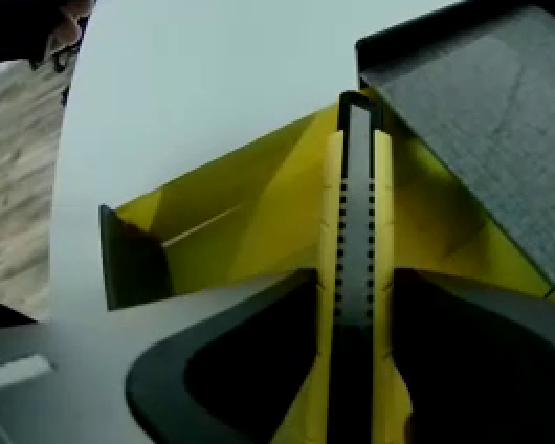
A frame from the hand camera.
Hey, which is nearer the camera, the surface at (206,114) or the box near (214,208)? The box near (214,208), by the look of it.
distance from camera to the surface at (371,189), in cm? Close to 12.5 centimeters.
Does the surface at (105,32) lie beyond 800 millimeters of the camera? No.
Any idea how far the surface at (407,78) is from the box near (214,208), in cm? It's about 13.2 centimeters.
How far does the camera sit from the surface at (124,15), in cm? 37.9 centimeters, roughly.
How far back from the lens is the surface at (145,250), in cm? Roughly 18.5 centimeters from the viewpoint.
